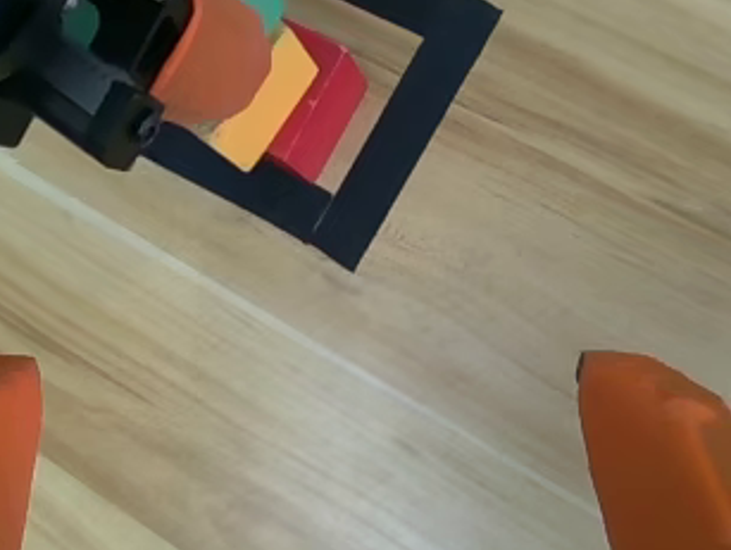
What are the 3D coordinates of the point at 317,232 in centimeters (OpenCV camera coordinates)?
(-1.7, -1.5, 33.3)

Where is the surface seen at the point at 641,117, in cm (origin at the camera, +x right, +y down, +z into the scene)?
(8.9, -5.1, 31.7)

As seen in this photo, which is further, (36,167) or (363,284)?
(36,167)

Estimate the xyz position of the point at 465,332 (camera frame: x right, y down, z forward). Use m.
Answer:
(0.033, 0.020, 0.321)

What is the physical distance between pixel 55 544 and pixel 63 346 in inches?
2.97

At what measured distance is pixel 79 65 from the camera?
6.33 inches

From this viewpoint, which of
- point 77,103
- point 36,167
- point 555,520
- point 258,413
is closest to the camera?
point 77,103

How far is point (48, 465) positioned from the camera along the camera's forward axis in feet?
1.127

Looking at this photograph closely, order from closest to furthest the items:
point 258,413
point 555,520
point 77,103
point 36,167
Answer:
point 77,103, point 555,520, point 258,413, point 36,167

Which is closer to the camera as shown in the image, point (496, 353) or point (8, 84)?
point (8, 84)

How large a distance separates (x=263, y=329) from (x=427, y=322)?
0.059 meters

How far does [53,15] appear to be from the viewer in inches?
5.98

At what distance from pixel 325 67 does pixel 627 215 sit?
0.109 meters

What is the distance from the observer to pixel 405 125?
1.086 feet

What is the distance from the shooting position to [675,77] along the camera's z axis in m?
0.317

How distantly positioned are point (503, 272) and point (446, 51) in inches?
3.12

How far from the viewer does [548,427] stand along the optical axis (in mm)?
313

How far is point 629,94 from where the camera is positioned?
31.8 centimetres

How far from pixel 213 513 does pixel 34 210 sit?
0.136 meters

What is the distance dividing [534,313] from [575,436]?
0.140 feet

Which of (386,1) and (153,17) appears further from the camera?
(386,1)

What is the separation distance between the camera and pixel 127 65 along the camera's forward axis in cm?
17.0

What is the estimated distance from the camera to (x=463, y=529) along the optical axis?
0.314 m
